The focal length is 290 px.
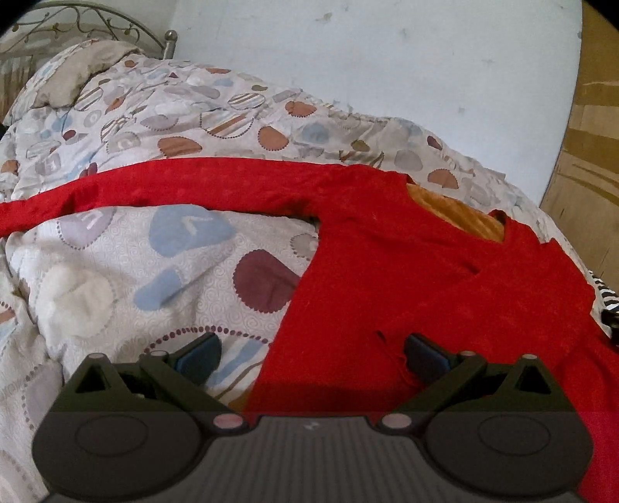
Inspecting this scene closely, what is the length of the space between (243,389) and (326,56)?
152.8 centimetres

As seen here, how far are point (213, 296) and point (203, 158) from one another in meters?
0.226

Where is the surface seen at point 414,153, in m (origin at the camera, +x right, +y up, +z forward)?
(0.195, 0.220, 0.497)

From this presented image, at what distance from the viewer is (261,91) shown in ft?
1.809

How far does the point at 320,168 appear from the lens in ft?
1.138

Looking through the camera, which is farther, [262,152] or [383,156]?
[383,156]

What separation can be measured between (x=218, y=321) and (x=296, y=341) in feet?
0.146

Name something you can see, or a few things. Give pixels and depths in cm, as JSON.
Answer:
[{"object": "white quilt", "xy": [128, 270], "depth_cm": 15.5}, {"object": "red garment", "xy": [406, 278], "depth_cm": 18.6}, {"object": "patterned quilt", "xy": [155, 251], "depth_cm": 17.1}]

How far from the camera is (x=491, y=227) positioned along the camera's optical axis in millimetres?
350

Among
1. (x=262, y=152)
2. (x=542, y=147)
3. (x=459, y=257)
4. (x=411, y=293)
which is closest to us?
(x=411, y=293)

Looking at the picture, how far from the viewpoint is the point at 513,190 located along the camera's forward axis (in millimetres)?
560

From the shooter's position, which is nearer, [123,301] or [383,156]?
[123,301]

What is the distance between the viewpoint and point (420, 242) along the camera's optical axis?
240 mm

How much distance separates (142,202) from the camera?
0.695 feet

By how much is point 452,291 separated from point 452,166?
0.438 metres

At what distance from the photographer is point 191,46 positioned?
1.229m

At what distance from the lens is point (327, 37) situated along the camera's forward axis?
110.1 cm

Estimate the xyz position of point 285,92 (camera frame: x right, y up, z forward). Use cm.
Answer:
(-5.8, 37.6, 52.9)
